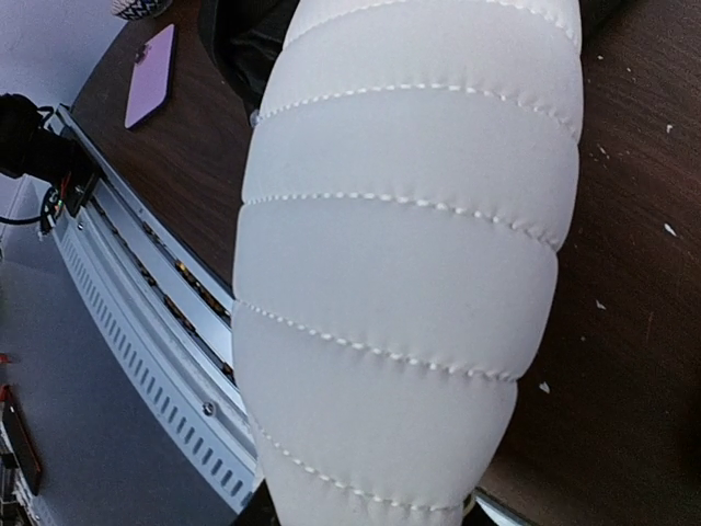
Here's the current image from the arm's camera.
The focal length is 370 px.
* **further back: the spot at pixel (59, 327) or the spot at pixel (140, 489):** spot at pixel (59, 327)
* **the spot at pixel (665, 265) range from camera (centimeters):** 15.7
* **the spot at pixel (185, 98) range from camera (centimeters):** 32.0
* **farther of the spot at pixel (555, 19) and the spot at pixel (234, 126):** spot at pixel (234, 126)
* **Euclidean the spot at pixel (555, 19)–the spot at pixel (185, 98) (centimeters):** 35.0
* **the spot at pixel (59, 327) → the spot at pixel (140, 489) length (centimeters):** 21.6
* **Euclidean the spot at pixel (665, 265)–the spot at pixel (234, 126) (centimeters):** 32.2
